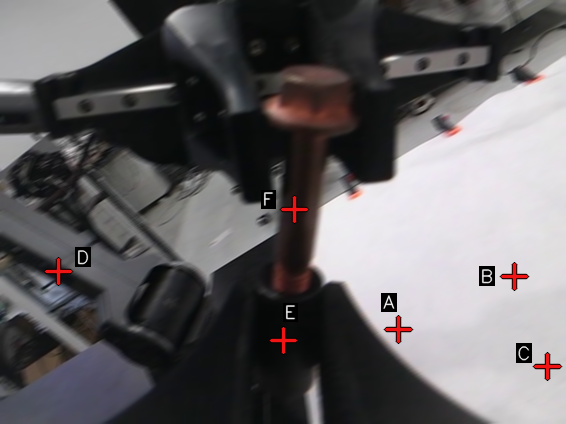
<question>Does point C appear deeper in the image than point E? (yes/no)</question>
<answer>yes</answer>
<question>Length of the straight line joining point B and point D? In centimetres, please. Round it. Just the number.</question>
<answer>45</answer>
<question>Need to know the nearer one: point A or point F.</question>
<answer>point F</answer>
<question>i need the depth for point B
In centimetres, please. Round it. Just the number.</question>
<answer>40</answer>
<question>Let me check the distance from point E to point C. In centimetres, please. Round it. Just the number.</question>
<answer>31</answer>
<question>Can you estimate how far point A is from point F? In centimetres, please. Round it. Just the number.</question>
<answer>38</answer>
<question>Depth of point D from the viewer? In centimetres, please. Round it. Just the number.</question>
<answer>45</answer>
